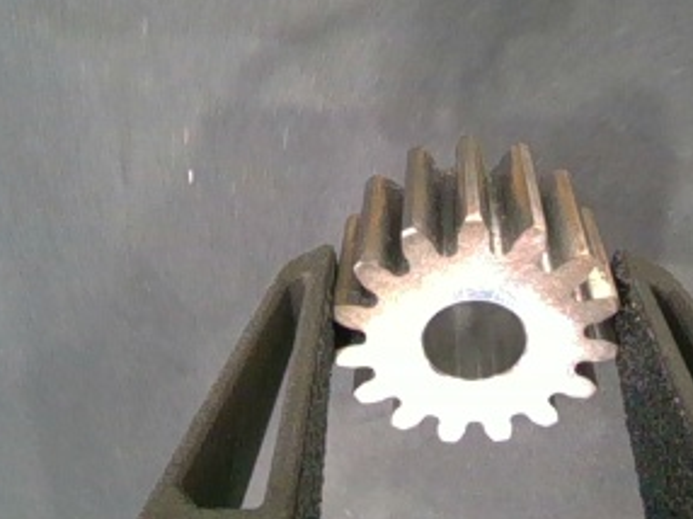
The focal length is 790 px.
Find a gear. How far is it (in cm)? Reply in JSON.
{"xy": [478, 299], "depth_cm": 10.8}
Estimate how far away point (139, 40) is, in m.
0.16
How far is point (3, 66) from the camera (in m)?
0.16
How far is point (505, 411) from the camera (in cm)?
12.0
